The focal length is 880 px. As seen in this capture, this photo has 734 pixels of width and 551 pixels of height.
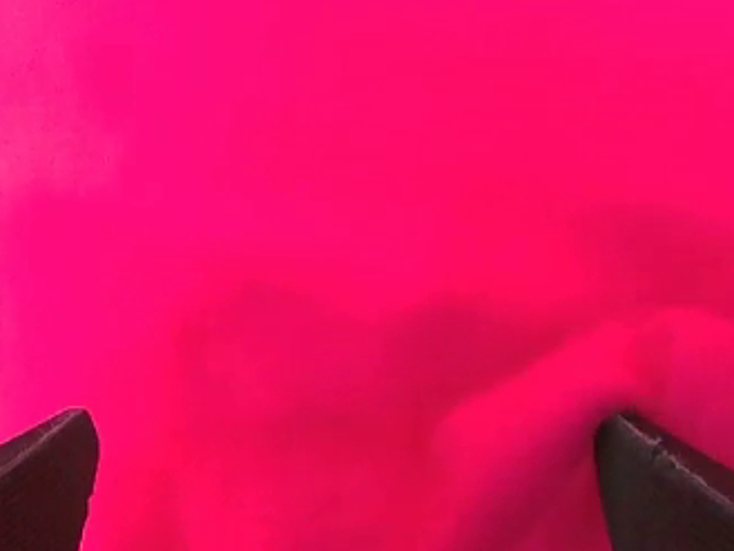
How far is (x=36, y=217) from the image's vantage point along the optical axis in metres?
0.18

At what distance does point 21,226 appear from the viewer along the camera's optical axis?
179 mm

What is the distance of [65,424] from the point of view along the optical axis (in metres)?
0.13

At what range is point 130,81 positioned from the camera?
169 mm

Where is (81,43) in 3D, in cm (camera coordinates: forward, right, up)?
(17.0, -5.5, 4.5)

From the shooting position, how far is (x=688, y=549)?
10.7 centimetres

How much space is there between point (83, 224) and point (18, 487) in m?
0.07

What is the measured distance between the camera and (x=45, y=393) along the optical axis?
0.601 ft

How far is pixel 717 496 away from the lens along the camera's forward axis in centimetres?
10.2

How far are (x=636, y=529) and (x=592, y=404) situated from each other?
32 millimetres

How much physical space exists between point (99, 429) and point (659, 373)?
112 millimetres

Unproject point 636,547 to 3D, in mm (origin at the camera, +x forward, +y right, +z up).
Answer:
(126, 39, -40)

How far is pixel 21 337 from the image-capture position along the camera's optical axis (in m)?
0.18

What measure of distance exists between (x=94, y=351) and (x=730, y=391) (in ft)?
0.40

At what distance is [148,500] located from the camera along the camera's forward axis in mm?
181

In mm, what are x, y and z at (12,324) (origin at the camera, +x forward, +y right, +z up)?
(183, -75, -10)
